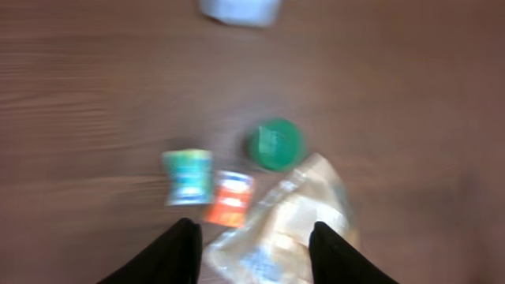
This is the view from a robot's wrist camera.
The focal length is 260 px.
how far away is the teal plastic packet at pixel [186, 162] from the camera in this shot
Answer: 35 centimeters
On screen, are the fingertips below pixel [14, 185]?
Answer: yes
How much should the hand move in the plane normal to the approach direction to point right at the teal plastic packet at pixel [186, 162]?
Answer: 9 centimeters left, then 11 centimeters down
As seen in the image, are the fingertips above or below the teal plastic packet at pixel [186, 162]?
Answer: below
